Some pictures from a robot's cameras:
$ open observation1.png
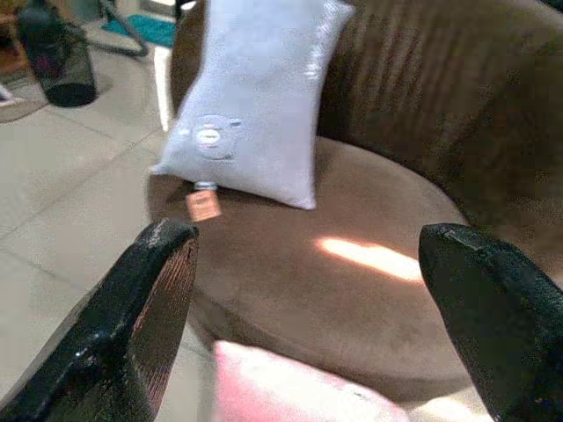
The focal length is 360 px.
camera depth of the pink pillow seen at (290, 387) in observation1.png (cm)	49.3
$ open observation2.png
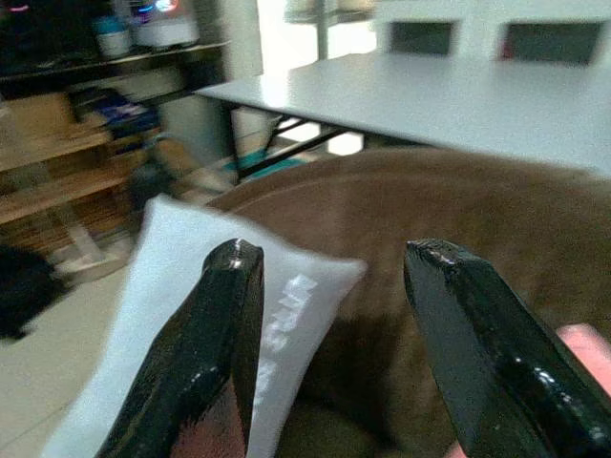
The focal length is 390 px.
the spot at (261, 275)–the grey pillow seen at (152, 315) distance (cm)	30.1
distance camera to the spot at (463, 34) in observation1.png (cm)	70.4
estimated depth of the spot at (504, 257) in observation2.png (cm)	38.7
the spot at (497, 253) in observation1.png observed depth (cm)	7.4
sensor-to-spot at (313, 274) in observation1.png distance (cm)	56.3
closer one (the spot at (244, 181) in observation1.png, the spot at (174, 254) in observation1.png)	spot at (174, 254) in observation1.png
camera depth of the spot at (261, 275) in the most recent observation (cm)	9.7
